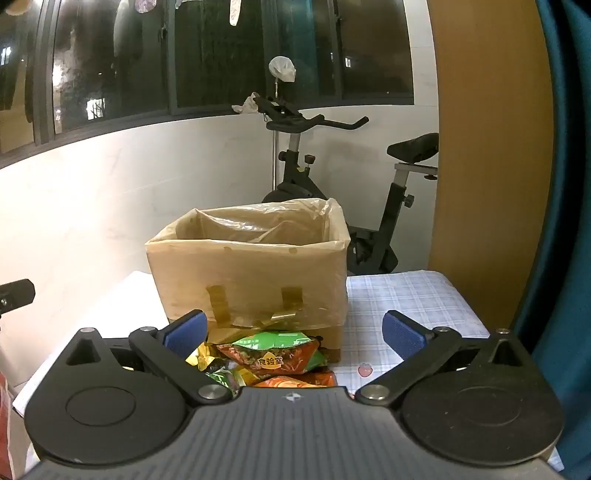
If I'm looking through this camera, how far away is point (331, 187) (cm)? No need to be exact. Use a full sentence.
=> From the viewpoint of this photo, point (331, 187) is 159 cm away.
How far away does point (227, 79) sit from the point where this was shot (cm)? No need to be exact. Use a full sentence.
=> Point (227, 79) appears at a camera distance of 148 cm.
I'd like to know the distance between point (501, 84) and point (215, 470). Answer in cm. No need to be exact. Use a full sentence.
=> Point (501, 84) and point (215, 470) are 75 cm apart.
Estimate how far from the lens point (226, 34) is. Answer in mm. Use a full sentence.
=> The distance between the lens and point (226, 34) is 1380 mm.
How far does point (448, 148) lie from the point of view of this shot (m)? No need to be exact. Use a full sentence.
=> In this image, the depth of point (448, 148) is roughly 0.59 m.
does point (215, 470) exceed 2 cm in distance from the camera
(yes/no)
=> yes
